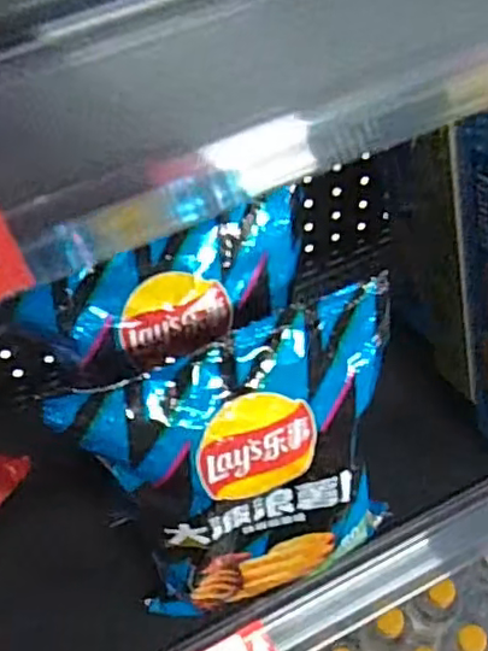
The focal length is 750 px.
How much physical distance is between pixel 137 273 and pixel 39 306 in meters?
0.051

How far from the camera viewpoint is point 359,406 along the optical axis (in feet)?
1.208

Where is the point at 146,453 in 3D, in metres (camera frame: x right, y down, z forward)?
(-0.043, 0.057, 0.332)

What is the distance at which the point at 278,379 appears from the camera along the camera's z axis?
34.7 centimetres

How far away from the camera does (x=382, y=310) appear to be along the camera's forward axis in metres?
0.370

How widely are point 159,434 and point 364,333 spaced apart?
110 mm

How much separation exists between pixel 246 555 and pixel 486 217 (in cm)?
22.9

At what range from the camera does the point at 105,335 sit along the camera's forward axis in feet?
1.275

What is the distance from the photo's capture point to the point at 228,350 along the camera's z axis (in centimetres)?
33.7

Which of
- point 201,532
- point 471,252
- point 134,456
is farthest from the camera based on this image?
point 471,252

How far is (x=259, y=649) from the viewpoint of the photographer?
0.454 m

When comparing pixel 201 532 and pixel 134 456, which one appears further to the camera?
pixel 201 532

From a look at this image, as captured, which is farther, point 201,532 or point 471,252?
point 471,252

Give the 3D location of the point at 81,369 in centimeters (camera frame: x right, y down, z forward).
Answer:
(-8.2, 2.3, 38.8)

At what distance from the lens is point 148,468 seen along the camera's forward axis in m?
0.334

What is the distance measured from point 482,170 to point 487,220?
0.090ft

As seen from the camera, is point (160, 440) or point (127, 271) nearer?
point (160, 440)

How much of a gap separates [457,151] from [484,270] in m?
0.069

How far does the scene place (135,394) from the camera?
12.90 inches

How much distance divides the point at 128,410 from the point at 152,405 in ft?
0.034

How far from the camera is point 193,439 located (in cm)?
33.6

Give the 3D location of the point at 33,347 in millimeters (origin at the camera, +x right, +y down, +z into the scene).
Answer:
(-102, 12, 375)

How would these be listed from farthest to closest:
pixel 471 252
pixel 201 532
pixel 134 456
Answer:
1. pixel 471 252
2. pixel 201 532
3. pixel 134 456
